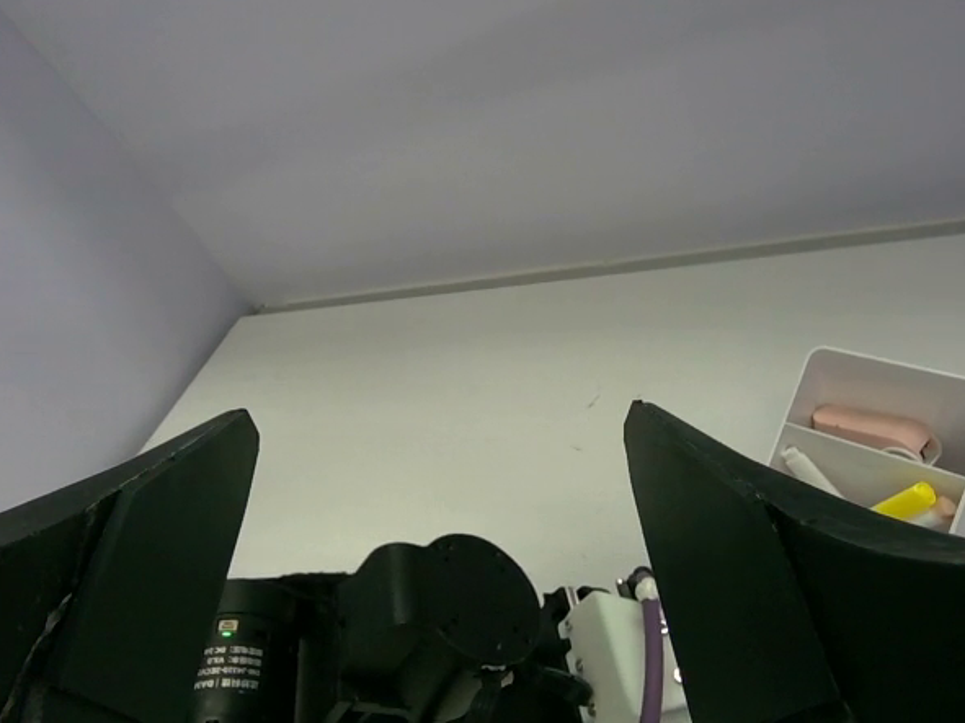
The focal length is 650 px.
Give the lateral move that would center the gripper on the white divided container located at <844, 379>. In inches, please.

right: 9.5 in

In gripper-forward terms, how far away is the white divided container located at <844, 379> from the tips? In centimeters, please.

14.9 cm

